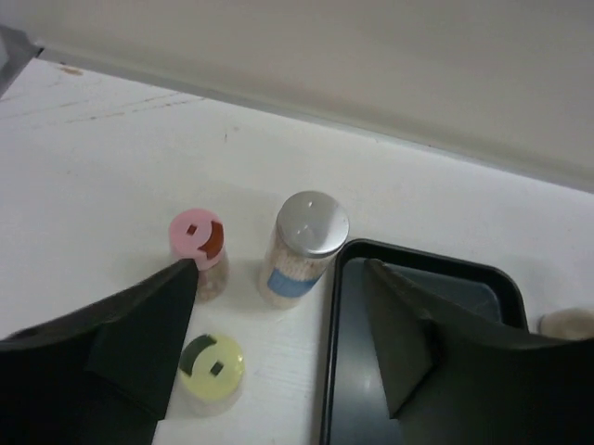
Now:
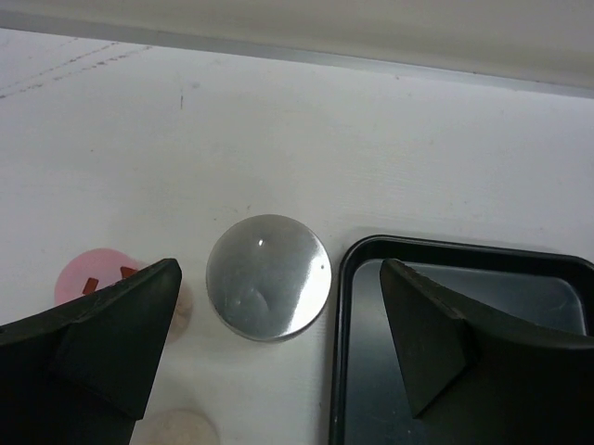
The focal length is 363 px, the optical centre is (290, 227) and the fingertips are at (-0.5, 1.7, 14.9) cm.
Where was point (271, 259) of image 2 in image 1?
[317, 213]
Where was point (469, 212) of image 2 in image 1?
[423, 233]
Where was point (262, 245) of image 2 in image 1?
[311, 205]
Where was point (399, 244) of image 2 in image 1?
[376, 247]
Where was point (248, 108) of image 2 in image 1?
[273, 148]
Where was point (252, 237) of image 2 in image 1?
[306, 201]
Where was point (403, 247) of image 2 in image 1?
[378, 249]
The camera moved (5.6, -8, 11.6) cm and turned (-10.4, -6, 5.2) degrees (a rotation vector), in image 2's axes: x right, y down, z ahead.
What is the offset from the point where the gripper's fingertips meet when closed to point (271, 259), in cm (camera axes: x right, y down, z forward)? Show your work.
In image 1: (317, 213)
Lens distortion: small
Without the rotation = (317, 213) rotated by (10.4, 6, -5.2) degrees = (352, 141)
Disparity in y = 141 − 259 = -118 px
Pixels from centre = 141 − 227 = -86 px
Depth = (focal length × move down − pixels from centre × move ahead) / disparity = (363 × (-8) − (-86) × 11.6) / (-118) = (-2904 − (-997.6)) / (-118) = -1906.4 / (-118) = 16.2 cm
Right of the camera = (x − centre x) × depth / focal length = (271 − 290) × 16.2 / 363 = -0.8 cm
Down from the camera = (y − centre y) × depth / focal length = (259 − 227) × 16.2 / 363 = 1.4 cm
From the fingertips = (right, down, depth) − fingertips = (-0.8, 1.4, 16.2) − (-0.5, 1.7, 14.9) = (-0.3, -0.3, 1.3) cm
Would the fingertips close on that exact spot? maybe
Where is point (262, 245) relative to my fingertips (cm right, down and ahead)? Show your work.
In image 1: (311, 205)
Lens distortion: small
Without the rotation = (311, 205) rotated by (10.4, 6, -5.2) degrees = (345, 133)
Disparity in y = 133 − 245 = -112 px
Pixels from centre = 133 − 227 = -94 px
Depth = (focal length × move down − pixels from centre × move ahead) / disparity = (363 × (-8) − (-94) × 11.6) / (-112) = (-2904 − (-1090.4)) / (-112) = -1813.6 / (-112) = 16.2 cm
Right of the camera = (x − centre x) × depth / focal length = (262 − 290) × 16.2 / 363 = -1.2 cm
Down from the camera = (y − centre y) × depth / focal length = (245 − 227) × 16.2 / 363 = 0.8 cm
From the fingertips = (right, down, depth) − fingertips = (-1.2, 0.8, 16.2) − (-0.5, 1.7, 14.9) = (-0.7, -0.9, 1.3) cm
Would the fingertips close on that exact spot? maybe
